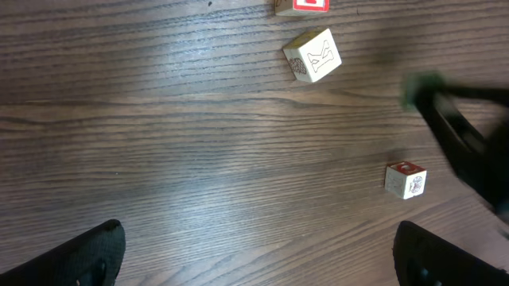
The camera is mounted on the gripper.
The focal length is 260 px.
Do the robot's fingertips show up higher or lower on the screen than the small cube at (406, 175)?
In the camera image, the robot's fingertips appear lower than the small cube at (406, 175).

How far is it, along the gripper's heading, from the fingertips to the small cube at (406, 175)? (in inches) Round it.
7 inches along the approach axis.

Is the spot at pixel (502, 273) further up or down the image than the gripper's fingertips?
The spot at pixel (502, 273) is further down in the image.

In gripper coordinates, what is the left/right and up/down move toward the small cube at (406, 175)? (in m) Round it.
Move 0.17 meters right and 0.08 meters down.

